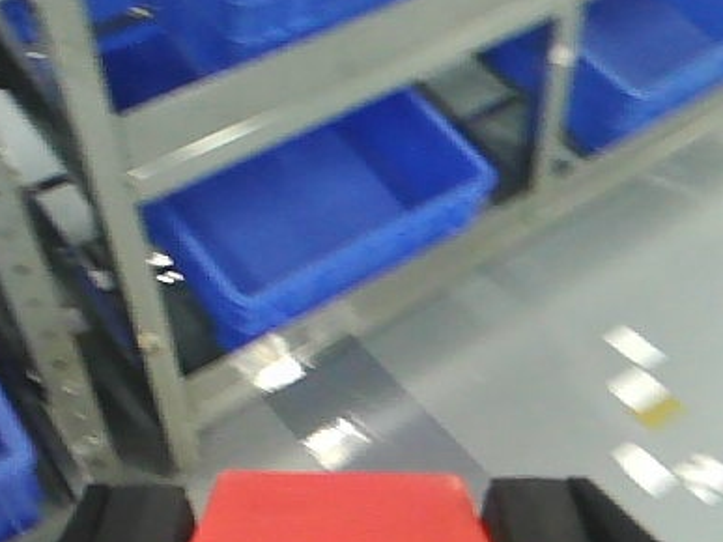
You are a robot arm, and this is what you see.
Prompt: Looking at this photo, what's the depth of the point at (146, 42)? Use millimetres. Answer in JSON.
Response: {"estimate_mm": 1407}

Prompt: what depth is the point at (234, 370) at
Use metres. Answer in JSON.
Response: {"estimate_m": 1.180}

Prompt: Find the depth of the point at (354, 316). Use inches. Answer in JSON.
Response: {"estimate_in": 49.7}

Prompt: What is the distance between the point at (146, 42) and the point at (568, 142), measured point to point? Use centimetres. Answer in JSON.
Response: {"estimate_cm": 66.4}

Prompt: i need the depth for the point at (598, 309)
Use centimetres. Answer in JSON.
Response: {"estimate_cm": 141.3}

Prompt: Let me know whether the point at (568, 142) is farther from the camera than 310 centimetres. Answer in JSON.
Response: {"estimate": false}

